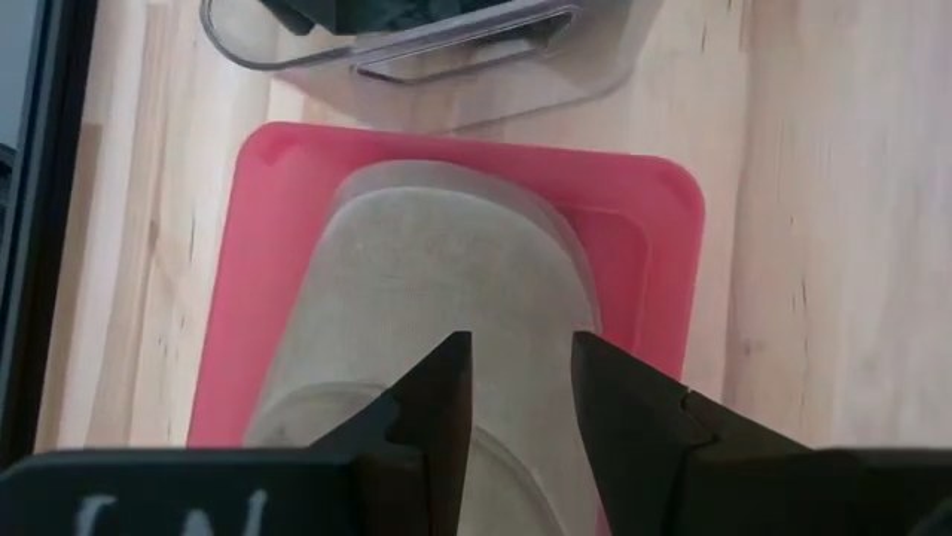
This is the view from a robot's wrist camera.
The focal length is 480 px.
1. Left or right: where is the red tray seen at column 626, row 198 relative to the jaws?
right
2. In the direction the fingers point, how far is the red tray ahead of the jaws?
around 13.8 cm
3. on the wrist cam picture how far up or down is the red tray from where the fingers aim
0.9 cm up
